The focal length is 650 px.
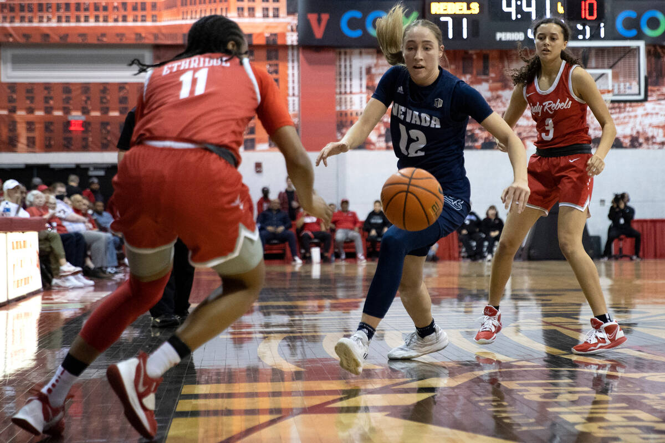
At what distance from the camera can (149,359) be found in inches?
91.6

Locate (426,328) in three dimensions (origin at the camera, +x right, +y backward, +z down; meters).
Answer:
(0.56, -3.81, 0.63)

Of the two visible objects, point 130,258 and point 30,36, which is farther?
point 30,36

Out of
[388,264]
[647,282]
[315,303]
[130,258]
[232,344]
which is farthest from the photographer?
[647,282]

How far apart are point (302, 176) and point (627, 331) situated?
321 centimetres

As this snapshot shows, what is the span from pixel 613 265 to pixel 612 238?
3.50m

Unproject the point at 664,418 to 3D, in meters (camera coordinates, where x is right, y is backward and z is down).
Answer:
(1.29, -2.51, 0.76)

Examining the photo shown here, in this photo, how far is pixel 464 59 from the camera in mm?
18031

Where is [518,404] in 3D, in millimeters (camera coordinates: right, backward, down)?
(787, -2742, 775)

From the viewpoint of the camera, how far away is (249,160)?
1742 centimetres

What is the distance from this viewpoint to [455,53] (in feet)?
58.7

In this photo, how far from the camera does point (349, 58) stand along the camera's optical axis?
1789 cm

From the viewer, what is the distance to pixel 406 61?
3488 mm

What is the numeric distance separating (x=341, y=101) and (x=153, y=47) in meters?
5.28

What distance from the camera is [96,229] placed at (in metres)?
11.8

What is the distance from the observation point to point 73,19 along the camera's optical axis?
17.1 metres

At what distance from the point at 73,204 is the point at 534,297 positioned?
25.8 ft

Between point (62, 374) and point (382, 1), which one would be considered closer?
point (62, 374)

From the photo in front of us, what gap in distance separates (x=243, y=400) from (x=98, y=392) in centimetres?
73

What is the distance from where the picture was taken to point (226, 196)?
7.53 feet

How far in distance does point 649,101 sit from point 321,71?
9380 mm

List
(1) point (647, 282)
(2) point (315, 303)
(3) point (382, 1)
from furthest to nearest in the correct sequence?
1. (3) point (382, 1)
2. (1) point (647, 282)
3. (2) point (315, 303)

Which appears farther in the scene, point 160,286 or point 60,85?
point 60,85
